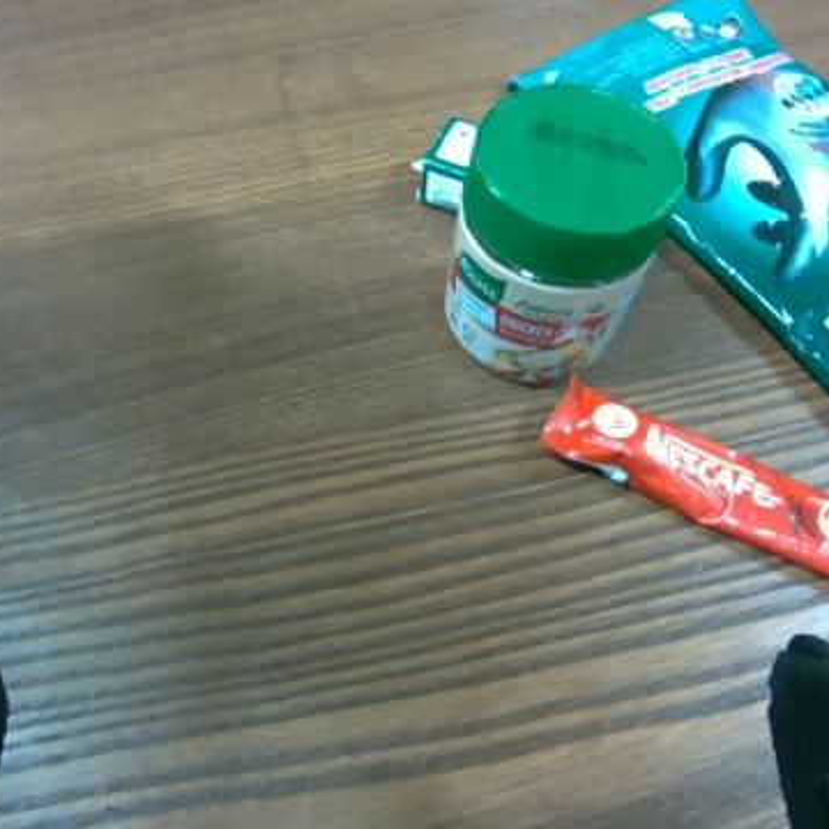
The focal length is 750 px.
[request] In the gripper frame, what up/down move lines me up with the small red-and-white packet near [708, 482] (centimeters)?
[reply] down: 5.9 cm
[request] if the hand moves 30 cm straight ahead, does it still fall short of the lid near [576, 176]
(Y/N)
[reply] N
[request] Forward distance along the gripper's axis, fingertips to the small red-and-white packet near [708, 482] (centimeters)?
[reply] 14.7 cm
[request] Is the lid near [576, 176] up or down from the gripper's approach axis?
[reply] up
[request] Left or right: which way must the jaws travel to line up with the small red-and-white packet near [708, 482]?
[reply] right
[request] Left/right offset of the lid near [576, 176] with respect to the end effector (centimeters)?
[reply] right: 5.5 cm
